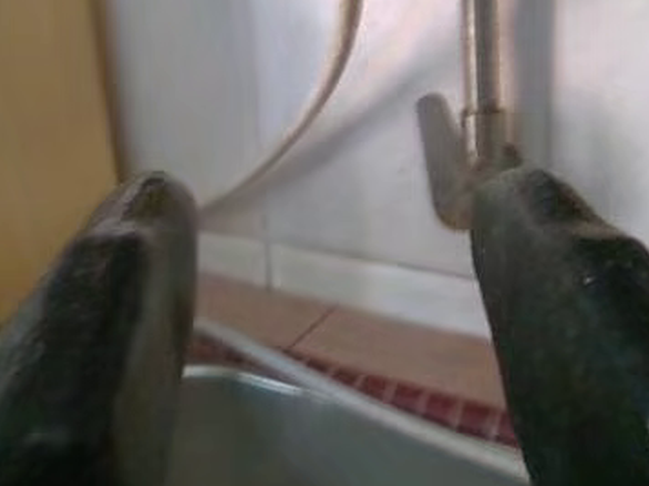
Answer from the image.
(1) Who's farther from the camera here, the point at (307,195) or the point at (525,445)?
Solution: the point at (307,195)
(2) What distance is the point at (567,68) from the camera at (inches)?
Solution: 14.9 in
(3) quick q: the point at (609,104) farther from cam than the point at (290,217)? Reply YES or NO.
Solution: NO
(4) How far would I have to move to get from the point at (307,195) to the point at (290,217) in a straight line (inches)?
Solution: 0.9 in
